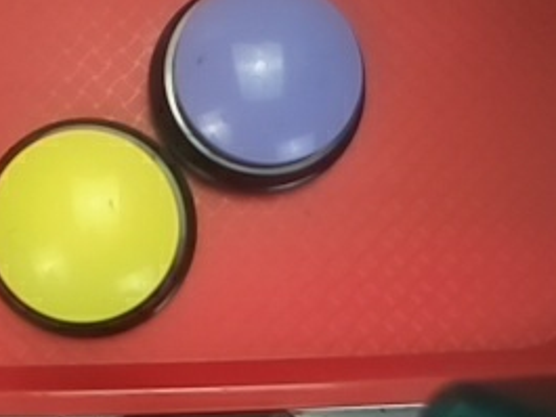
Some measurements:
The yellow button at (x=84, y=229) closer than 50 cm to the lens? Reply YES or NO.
YES.
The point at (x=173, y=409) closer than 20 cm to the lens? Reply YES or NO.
NO.
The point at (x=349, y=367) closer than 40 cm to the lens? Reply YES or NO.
YES.
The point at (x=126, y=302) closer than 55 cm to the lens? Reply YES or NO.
YES.
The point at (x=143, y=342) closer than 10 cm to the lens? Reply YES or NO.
NO.
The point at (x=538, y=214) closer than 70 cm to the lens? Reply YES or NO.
YES.
